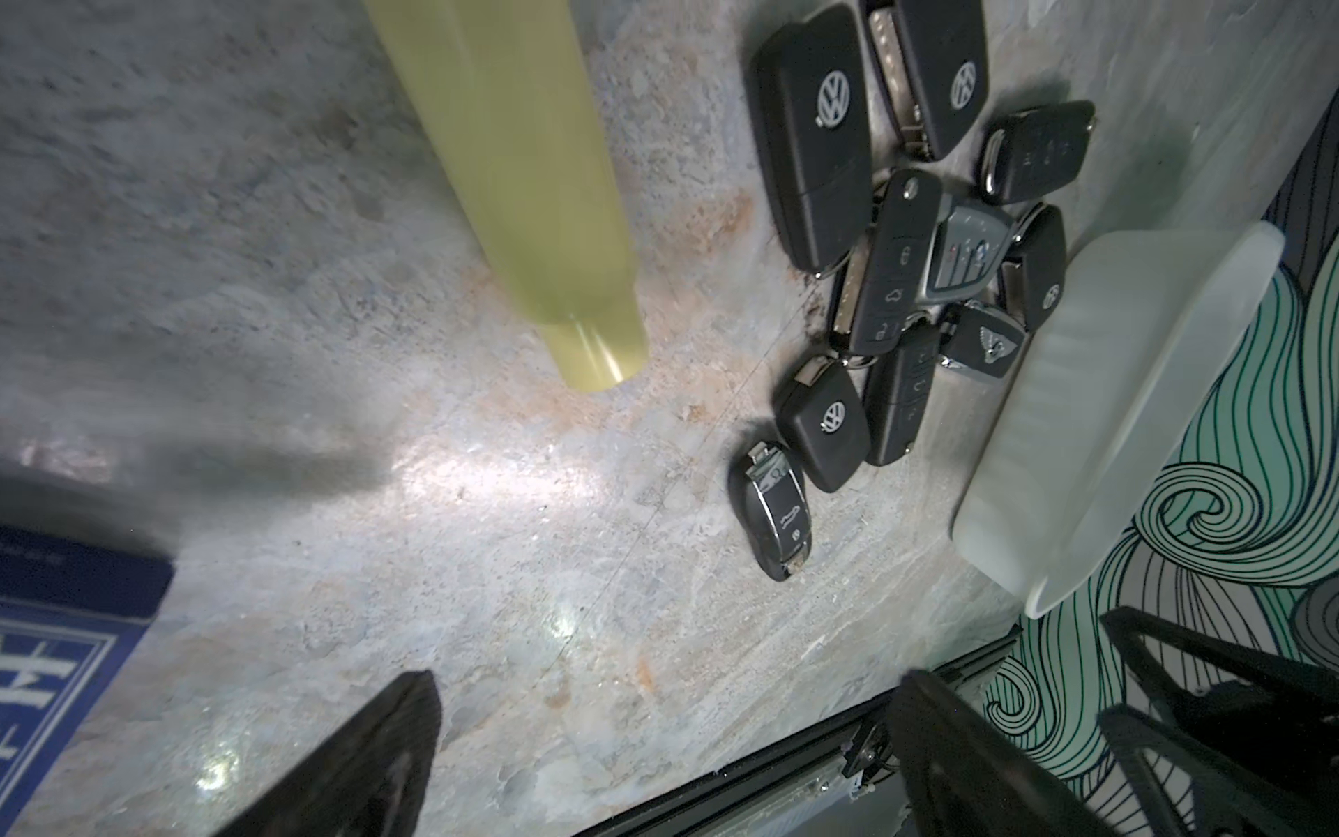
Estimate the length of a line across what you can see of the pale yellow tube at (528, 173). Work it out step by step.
Actual size ≈ 3.0 cm
Edge pixels: (461, 206), (604, 137)
Size in the image = √((604 - 461)² + (206 - 137)²) = 159 px
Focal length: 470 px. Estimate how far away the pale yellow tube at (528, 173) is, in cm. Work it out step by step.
Depth = focal length · actual size / size in the image = 470 · 3.0 / 159 = 8.9 cm
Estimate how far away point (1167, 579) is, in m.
0.568
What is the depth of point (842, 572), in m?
0.282
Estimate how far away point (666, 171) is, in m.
0.128
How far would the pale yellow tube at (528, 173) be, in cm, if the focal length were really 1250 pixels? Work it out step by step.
Depth = focal length · actual size / size in the image = 1250 · 3.0 / 159 = 23.6 cm
